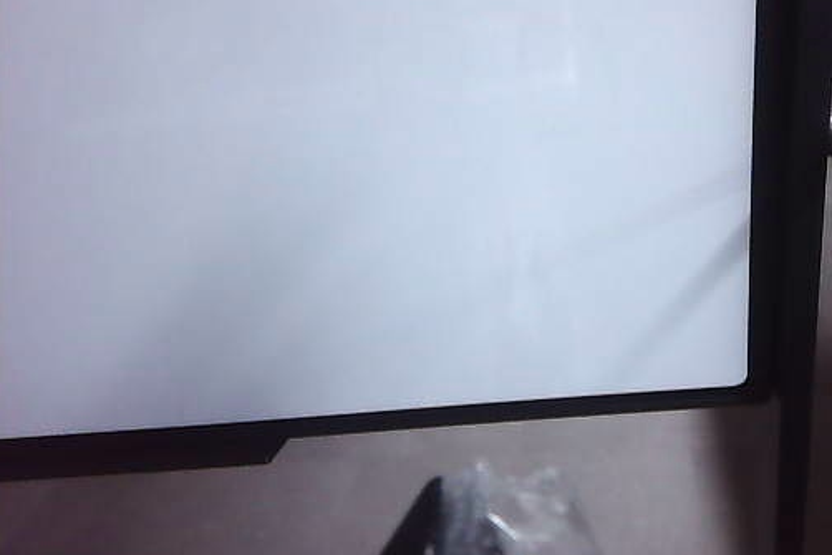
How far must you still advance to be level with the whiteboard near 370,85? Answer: 32.7 cm
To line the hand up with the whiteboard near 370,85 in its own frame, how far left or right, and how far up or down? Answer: left: 8.4 cm; down: 8.6 cm
